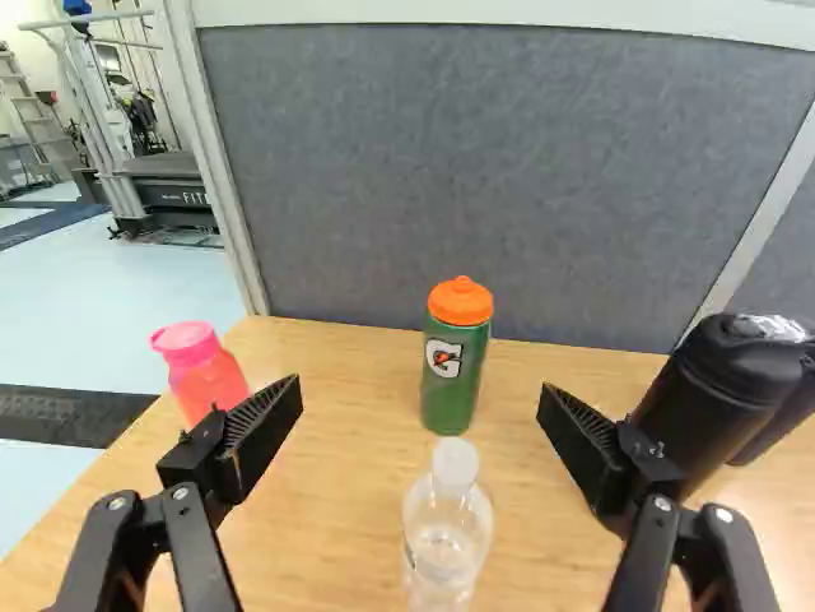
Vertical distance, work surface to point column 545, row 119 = 36.5 centimetres
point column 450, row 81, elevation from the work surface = 40.3 centimetres
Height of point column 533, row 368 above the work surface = 0.0 centimetres
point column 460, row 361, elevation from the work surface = 14.4 centimetres
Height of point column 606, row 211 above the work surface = 24.7 centimetres
